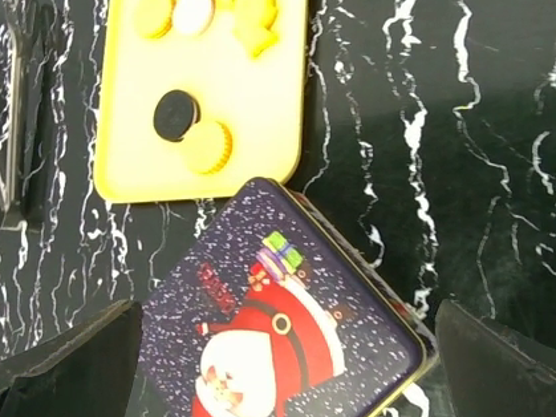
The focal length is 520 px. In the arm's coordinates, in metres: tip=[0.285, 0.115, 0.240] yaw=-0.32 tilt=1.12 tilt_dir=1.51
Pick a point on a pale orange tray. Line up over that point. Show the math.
Pale orange tray: at (254, 94)
Spot straight below the gripper: (450, 328)
Error right in the image ≈ -0.147 m
Error up in the image ≈ 0.196 m
Image right, in the arm's axes = (cos(yaw), sin(yaw)) = (cos(-0.32), sin(-0.32)) = (0.949, -0.315)
Image up, in the arm's axes = (-sin(yaw), cos(yaw)) = (0.315, 0.949)
Move = error right × image right + error up × image up = -0.147 × (0.949, -0.315) + 0.196 × (0.315, 0.949) = (-0.078, 0.232) m
Goal = tip + move = (0.285, 0.115) + (-0.078, 0.232) = (0.207, 0.347) m
Distance to move = √((-0.078)² + 0.232²) = 0.245 m
Lined up before moving (within 0.02 m)? 0.245 ≥ 0.02, so no
